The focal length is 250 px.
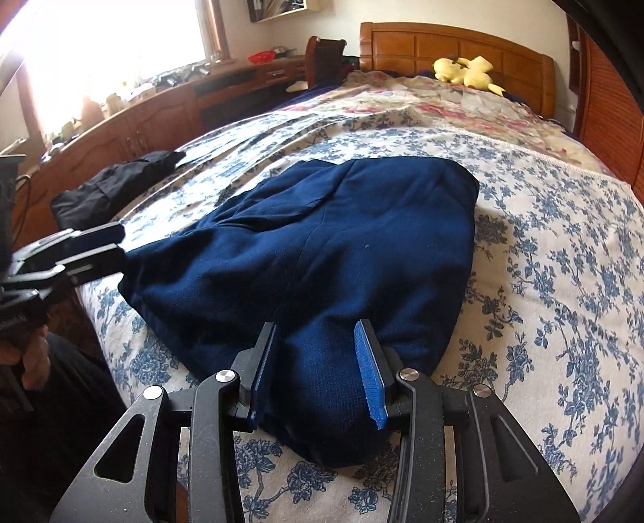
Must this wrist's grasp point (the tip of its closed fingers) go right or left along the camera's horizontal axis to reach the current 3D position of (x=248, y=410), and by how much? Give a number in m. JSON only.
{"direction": "left", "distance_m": 0.022}

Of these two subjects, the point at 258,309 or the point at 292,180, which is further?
the point at 292,180

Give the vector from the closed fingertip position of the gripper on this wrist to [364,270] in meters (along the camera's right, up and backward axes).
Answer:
(0.028, 0.034, -0.019)

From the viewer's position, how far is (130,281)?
0.563 ft

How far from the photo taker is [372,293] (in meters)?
0.14

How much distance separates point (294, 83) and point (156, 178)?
1481 millimetres

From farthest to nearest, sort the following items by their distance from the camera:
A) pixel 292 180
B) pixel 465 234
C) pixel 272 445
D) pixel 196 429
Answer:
pixel 292 180 > pixel 465 234 > pixel 272 445 > pixel 196 429

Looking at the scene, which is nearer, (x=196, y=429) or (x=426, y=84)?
(x=196, y=429)

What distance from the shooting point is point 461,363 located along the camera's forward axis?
0.14m

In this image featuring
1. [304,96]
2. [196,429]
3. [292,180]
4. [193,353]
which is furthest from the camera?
[304,96]

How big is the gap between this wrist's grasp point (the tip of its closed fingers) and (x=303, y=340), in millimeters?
9

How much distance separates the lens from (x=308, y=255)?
0.520ft

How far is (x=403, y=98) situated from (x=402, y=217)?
1.03 m

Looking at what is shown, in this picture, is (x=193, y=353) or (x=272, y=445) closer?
(x=272, y=445)

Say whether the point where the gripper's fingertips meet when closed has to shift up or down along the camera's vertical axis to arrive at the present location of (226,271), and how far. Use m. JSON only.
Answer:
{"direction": "up", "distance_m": 0.033}

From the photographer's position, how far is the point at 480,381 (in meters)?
0.13

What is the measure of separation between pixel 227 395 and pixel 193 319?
0.10 metres

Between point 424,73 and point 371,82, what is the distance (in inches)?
15.36

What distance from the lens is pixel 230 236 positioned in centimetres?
18.4

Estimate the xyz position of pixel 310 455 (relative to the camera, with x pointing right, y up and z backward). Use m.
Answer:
(-0.003, -0.102, -0.106)

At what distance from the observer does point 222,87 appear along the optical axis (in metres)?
1.06

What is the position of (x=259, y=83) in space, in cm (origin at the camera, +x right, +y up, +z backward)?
(-36.1, 118.8, -125.5)

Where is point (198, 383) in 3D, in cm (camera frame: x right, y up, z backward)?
(-8.5, -8.5, -15.3)

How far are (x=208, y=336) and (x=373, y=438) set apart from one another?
0.381ft

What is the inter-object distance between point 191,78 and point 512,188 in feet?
5.30

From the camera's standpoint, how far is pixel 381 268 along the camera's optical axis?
0.15 metres

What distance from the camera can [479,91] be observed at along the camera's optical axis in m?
0.92
